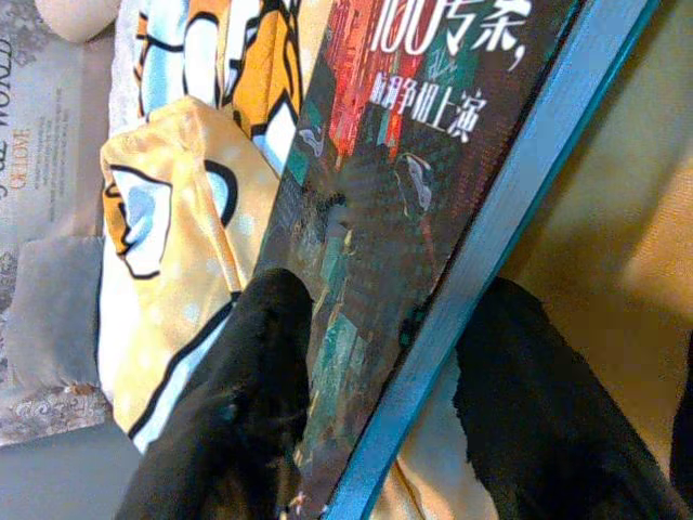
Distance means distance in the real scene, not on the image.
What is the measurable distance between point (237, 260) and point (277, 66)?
10.0 cm

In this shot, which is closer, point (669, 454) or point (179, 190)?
point (669, 454)

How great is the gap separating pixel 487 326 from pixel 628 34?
0.047 m

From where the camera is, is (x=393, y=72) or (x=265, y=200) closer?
(x=393, y=72)

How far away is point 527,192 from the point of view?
0.069 meters

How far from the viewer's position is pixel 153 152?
12.47 inches

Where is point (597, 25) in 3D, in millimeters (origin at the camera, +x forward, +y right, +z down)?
(60, 35, -32)

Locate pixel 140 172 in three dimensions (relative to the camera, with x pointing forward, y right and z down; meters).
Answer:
(0.334, -0.156, -0.065)

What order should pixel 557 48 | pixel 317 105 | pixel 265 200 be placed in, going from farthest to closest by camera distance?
1. pixel 265 200
2. pixel 317 105
3. pixel 557 48

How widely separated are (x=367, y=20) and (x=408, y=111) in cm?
4.9

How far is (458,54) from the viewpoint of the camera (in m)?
0.082

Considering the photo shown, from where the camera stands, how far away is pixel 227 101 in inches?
10.75

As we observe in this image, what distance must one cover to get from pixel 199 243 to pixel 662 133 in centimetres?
21.9

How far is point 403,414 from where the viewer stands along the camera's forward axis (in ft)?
0.297

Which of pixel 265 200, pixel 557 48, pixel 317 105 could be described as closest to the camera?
pixel 557 48

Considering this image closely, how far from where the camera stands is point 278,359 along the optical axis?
0.229 feet

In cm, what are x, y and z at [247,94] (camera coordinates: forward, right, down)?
(25.0, -5.6, -9.3)

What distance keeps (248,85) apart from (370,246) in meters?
0.180

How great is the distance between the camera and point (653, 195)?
0.082m

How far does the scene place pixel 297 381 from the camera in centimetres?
7.2

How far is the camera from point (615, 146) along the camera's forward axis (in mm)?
86

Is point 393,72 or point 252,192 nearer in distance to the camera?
point 393,72

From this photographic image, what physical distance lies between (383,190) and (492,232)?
0.038m
